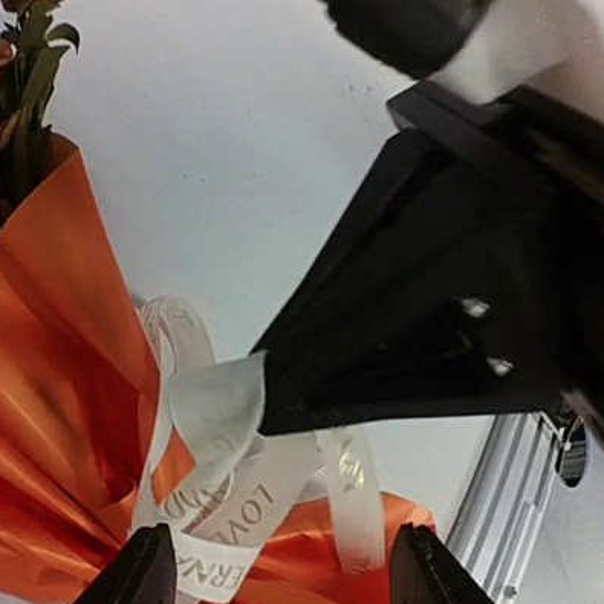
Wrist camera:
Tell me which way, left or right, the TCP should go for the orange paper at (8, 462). Left!
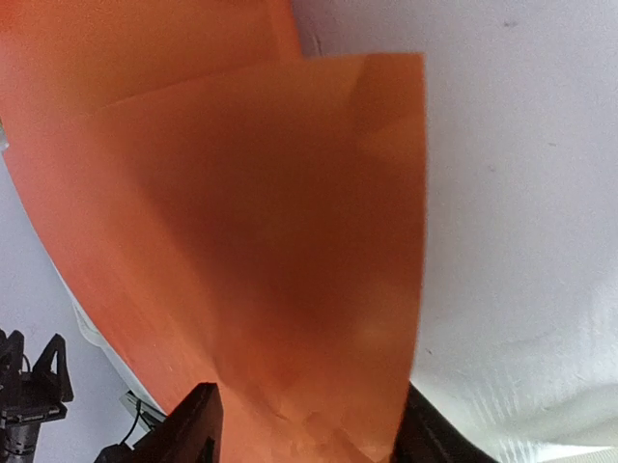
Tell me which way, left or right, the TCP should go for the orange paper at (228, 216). Left!
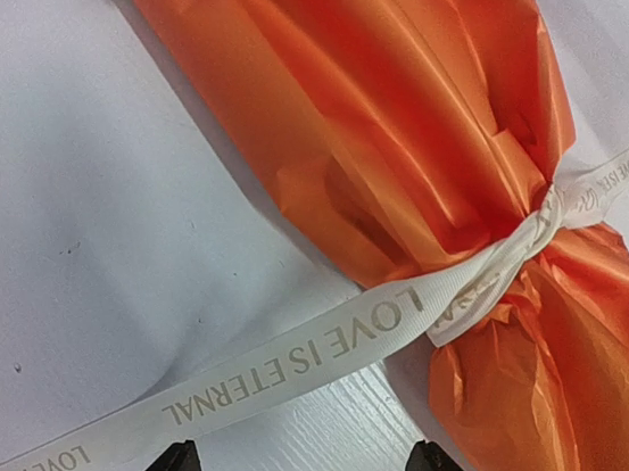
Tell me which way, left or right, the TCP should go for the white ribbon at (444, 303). Right!
